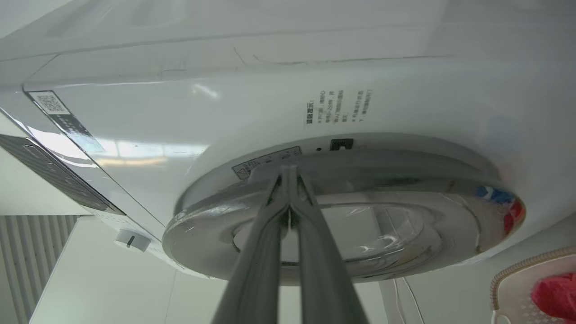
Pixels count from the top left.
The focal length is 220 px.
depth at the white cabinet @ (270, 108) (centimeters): 16.4
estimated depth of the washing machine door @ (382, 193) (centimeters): 16.2
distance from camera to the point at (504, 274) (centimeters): 38.8
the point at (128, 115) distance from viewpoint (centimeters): 16.4
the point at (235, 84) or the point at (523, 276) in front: point at (235, 84)
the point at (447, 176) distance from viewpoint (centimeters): 16.6
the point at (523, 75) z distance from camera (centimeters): 14.9
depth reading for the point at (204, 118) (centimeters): 16.8
